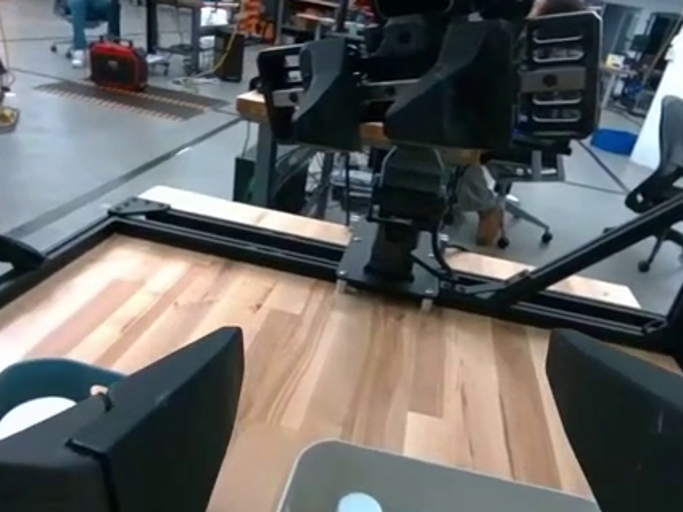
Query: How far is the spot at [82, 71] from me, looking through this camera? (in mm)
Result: 5353 mm.
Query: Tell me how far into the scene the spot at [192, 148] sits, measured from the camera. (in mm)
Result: 3946 mm.
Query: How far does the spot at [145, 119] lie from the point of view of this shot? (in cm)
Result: 441.8 cm.
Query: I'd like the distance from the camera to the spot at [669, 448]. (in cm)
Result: 6.9 cm.
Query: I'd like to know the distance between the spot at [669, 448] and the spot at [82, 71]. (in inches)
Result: 244.4 in.
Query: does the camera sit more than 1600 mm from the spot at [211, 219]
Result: Nope.
